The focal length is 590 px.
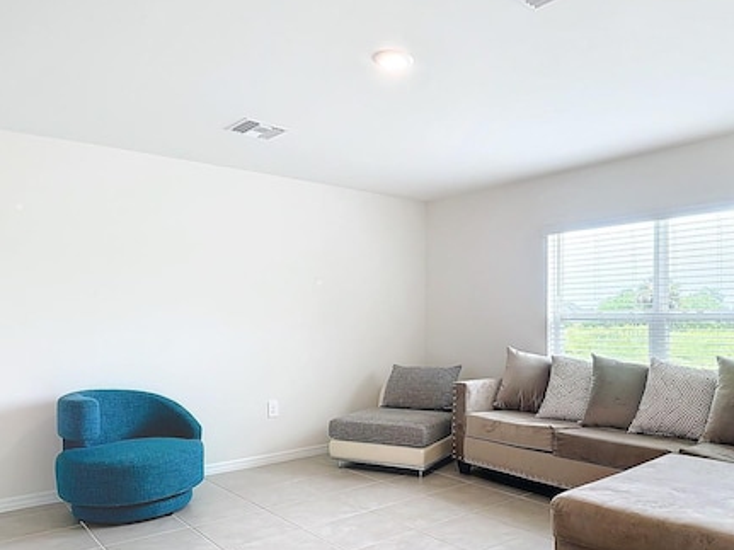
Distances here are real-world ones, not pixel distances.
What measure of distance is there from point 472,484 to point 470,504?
48cm

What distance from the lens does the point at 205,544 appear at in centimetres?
318

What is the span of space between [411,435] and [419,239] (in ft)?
7.44

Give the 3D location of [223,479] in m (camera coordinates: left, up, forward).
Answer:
(1.06, -1.53, 4.47)

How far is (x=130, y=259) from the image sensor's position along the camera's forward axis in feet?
14.4

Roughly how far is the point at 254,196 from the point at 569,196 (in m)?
2.53

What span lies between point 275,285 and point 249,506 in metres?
1.86

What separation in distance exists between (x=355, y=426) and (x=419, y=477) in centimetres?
64

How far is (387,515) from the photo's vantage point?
139 inches

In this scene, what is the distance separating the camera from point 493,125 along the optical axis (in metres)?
3.57

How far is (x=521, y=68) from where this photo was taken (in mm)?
2767

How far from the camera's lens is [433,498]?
3822 millimetres

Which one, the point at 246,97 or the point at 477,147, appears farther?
the point at 477,147

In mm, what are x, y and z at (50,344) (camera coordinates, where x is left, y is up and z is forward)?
(2037, -464, 4076)

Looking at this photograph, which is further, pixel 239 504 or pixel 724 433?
pixel 239 504

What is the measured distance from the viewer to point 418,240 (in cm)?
596

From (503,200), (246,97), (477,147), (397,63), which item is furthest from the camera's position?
(503,200)

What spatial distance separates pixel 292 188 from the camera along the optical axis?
5.16 m

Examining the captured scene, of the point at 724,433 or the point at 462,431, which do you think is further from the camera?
the point at 462,431

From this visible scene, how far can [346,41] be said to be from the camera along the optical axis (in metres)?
2.60

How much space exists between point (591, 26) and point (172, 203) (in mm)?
3256

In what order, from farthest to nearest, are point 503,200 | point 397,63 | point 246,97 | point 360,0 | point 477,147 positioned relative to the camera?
point 503,200 → point 477,147 → point 246,97 → point 397,63 → point 360,0

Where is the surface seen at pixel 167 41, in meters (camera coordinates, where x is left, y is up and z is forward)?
(0.83, 0.98, 2.69)
